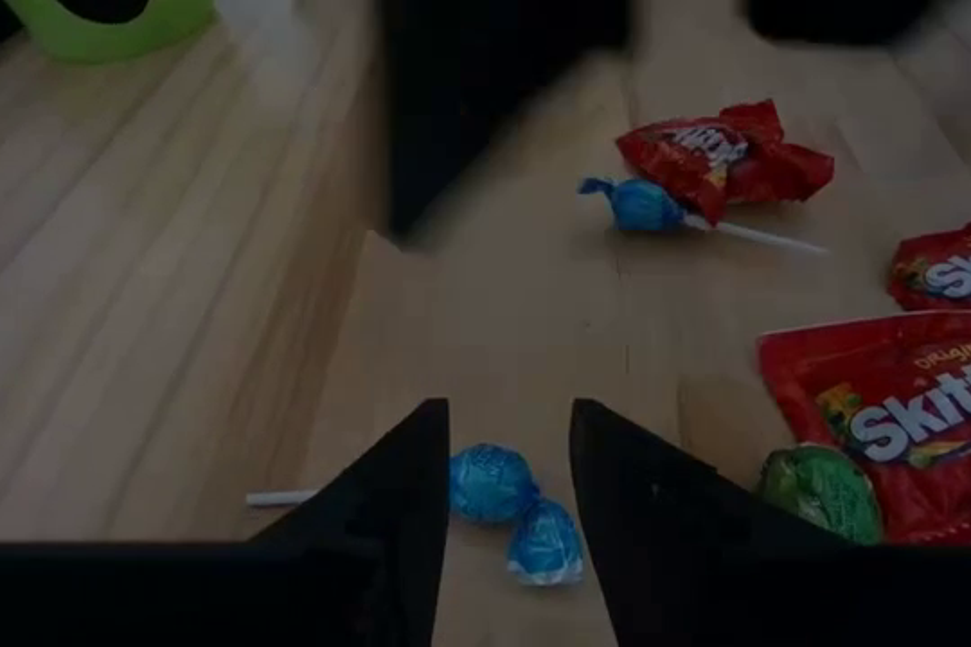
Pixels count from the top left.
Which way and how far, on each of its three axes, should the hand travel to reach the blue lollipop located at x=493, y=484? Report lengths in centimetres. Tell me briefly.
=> The fingertips need to go 0.3 centimeters to the left, 3.2 centimeters down and 2.9 centimeters forward.
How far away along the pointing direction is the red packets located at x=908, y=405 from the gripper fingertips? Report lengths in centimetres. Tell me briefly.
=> It's 4.3 centimeters.
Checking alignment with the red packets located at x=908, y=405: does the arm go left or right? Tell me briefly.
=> Going by the photo, right.
